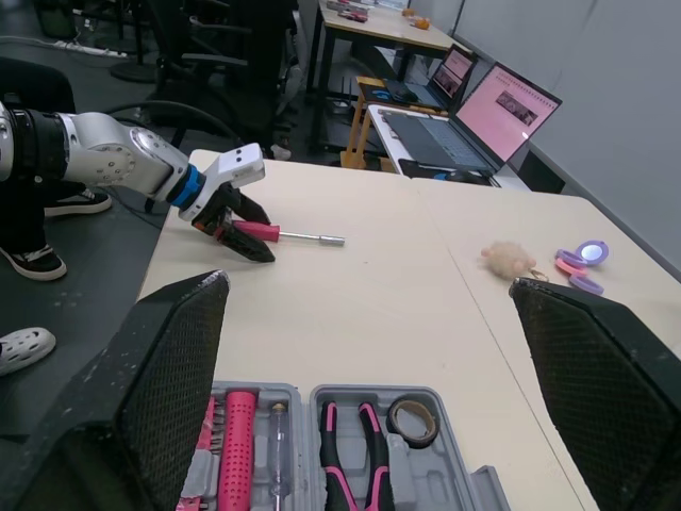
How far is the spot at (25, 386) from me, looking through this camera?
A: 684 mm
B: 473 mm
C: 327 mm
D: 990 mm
D
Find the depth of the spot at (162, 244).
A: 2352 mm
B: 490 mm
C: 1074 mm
B
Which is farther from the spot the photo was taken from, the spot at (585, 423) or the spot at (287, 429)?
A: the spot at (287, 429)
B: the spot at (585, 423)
A
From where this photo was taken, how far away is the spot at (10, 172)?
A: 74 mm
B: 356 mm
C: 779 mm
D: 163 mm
B
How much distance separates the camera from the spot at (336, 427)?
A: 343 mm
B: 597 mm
A
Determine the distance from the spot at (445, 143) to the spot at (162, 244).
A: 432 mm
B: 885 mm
B
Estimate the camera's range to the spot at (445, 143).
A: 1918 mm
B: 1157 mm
B
